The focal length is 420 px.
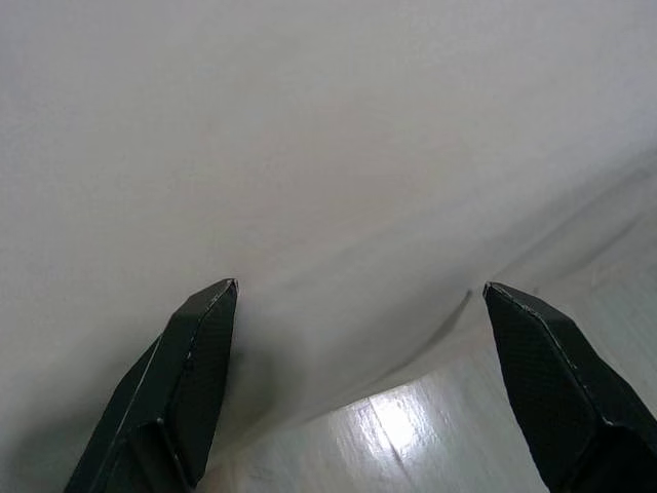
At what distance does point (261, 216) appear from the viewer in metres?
0.11

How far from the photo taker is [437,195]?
0.391 feet

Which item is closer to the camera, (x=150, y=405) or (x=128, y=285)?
(x=150, y=405)

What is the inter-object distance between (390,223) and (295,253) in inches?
1.10

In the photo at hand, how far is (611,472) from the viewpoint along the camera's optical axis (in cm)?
7.0

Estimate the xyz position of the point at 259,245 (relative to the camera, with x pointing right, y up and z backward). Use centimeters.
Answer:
(-1.9, -0.1, -11.1)

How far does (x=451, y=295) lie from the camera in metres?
0.12

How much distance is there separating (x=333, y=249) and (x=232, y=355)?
39mm

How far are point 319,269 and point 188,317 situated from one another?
4.0 cm

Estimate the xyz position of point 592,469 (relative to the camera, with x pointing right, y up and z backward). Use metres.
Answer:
(0.045, -0.039, -0.071)

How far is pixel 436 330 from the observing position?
0.383ft

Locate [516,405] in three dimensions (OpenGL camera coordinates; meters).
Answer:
(0.043, -0.037, -0.094)

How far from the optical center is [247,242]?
0.364ft

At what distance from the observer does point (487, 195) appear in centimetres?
12.1

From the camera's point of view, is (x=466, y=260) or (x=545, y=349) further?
(x=466, y=260)

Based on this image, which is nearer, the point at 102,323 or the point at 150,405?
the point at 150,405

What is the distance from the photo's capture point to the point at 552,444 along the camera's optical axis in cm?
7.8

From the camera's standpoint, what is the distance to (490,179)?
0.400 ft

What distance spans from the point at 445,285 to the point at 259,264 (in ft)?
0.18

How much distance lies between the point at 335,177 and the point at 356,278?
0.03 m
